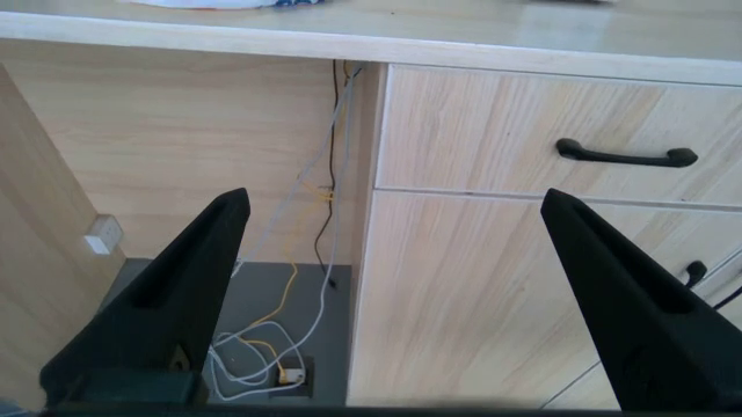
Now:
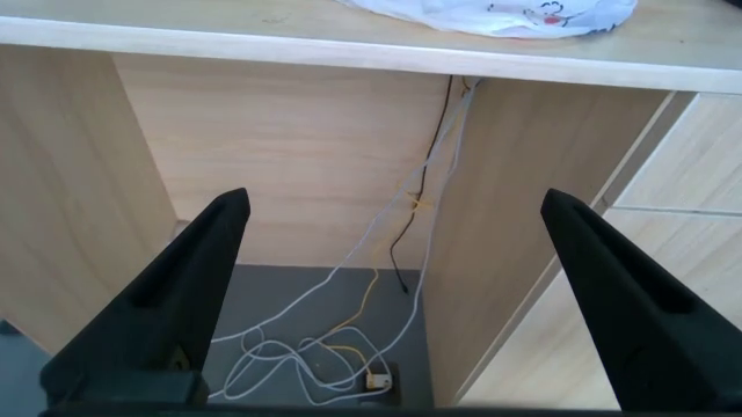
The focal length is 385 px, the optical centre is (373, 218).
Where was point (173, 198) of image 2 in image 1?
[87, 191]
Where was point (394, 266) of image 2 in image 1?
[319, 261]
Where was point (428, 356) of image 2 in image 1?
[346, 351]
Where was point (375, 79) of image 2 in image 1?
[262, 70]
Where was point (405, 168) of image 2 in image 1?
[312, 161]
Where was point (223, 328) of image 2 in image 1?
hidden
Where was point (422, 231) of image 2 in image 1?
[343, 225]
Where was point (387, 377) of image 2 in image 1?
[301, 371]
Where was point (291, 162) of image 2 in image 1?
[197, 155]
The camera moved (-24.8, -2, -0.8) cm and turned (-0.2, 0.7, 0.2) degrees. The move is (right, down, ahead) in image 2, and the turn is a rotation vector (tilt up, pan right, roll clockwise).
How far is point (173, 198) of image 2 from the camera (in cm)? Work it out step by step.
Same point in image 1: (87, 191)
Lens distortion: small
Corrected for the turn = (87, 191) rotated by (0.2, -0.7, -0.2) degrees = (79, 190)
Shift in x = 79 - 173 = -94 px
Pixels from centre = 79 - 373 = -294 px
Depth = (focal length * move right - pixels from centre * move ahead) / shift = (385 * (-24.8) - (-294) * (-0.8)) / (-94) = (-9548 - 235.2) / (-94) = -9783.2 / (-94) = 104.1 cm
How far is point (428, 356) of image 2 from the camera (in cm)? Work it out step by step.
Same point in image 1: (346, 351)
Lens distortion: small
Corrected for the turn = (346, 351) rotated by (0.2, -0.7, -0.2) degrees = (342, 350)
Shift in x = 342 - 428 = -86 px
Pixels from centre = 342 - 373 = -31 px
Depth = (focal length * move right - pixels from centre * move ahead) / shift = (385 * (-24.8) - (-31) * (-0.8)) / (-86) = (-9548 - 24.8) / (-86) = -9572.8 / (-86) = 111.3 cm
